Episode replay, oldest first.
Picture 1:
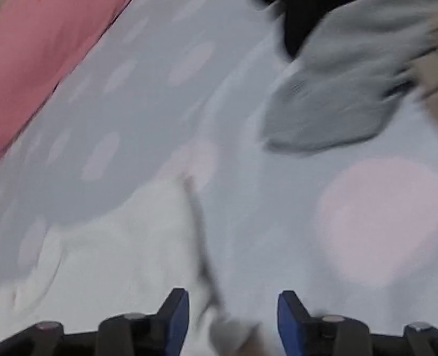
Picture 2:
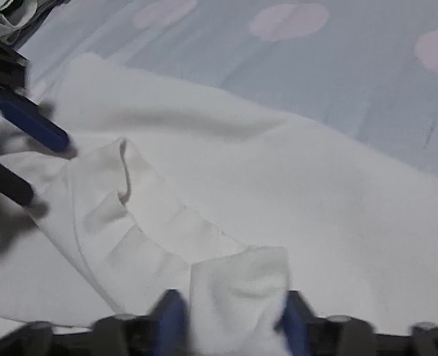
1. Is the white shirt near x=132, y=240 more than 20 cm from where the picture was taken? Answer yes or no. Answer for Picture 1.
yes
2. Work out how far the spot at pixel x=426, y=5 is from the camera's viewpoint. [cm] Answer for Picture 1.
20.9 cm, roughly.
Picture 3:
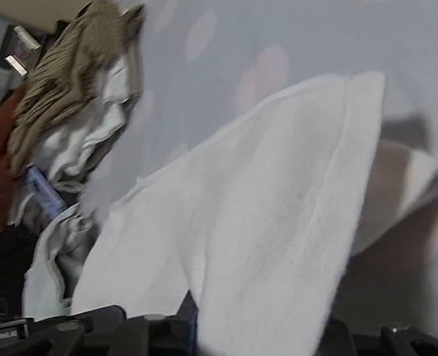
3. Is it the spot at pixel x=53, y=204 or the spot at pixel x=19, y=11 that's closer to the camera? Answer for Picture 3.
The spot at pixel x=53, y=204 is closer.
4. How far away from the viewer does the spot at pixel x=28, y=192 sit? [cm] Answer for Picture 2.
That's 23.2 cm.
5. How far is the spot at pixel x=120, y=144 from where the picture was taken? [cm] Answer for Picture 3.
Approximately 61.4 cm.
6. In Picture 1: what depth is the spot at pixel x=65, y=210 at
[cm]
Approximately 44.1 cm.
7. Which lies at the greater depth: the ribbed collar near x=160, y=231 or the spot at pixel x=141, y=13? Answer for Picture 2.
The spot at pixel x=141, y=13 is the farther one.
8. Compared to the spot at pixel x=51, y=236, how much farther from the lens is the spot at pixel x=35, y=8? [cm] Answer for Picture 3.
81.7 cm more distance.
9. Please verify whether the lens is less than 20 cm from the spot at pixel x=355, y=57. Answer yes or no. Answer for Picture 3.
no
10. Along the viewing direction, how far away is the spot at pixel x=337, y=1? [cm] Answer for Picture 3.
Estimated at 27.7 cm.
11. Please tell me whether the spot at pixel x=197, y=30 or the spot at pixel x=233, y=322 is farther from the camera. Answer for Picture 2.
My answer is the spot at pixel x=197, y=30.
